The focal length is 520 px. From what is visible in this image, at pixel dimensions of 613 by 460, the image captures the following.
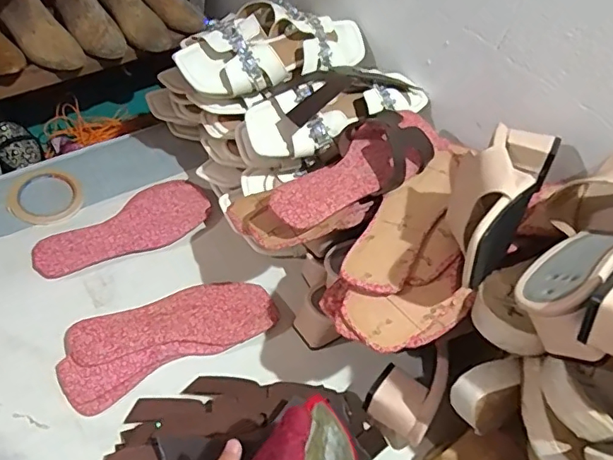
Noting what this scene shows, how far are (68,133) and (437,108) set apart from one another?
682mm

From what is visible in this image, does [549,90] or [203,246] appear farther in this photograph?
[203,246]

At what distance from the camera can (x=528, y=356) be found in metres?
0.49

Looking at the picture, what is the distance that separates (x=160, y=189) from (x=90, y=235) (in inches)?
4.99

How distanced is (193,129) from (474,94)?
417mm

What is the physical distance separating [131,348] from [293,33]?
0.47 m

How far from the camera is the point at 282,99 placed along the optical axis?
2.060ft

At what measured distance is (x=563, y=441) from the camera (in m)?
0.46

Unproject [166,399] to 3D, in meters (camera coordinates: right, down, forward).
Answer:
(-0.154, 0.185, 0.557)

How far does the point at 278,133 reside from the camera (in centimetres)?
61.7

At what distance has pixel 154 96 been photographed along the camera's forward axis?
0.80 m

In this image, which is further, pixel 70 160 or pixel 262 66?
pixel 70 160

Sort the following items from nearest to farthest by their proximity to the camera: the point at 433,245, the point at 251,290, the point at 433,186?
the point at 433,245 → the point at 433,186 → the point at 251,290

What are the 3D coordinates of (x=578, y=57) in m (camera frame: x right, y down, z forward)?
(0.268, -0.174, 0.567)

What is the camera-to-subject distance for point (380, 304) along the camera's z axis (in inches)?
19.37

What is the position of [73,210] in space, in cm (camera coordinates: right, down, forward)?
(-32.9, -2.7, 69.4)

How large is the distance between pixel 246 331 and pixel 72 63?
20.79 inches

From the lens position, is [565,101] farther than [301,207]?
Yes

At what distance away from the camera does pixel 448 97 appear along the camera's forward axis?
70.6 cm

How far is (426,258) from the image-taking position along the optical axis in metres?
0.52

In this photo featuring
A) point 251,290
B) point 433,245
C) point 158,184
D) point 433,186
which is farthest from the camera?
point 158,184

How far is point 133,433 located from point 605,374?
439 mm

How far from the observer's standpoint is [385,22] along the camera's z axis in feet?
2.41
